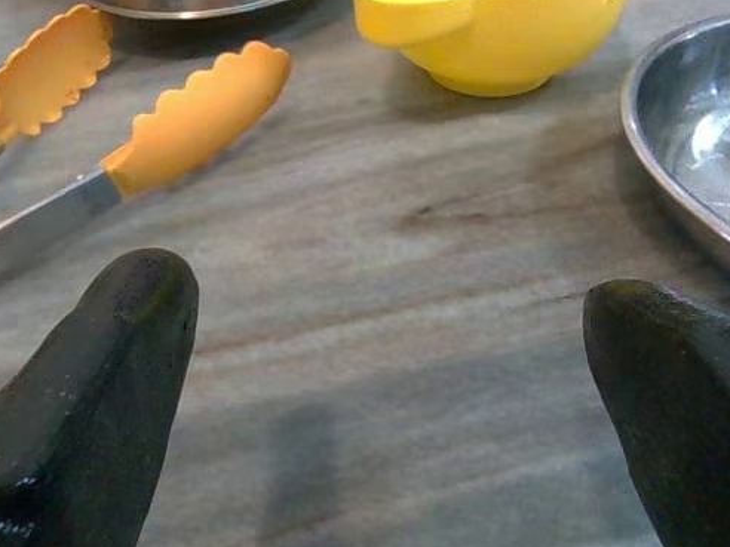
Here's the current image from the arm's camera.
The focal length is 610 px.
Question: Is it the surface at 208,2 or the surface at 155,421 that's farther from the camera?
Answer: the surface at 208,2

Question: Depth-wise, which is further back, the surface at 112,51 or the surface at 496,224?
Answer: the surface at 112,51

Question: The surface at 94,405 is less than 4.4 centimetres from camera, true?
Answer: no

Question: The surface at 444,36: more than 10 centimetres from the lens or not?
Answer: yes

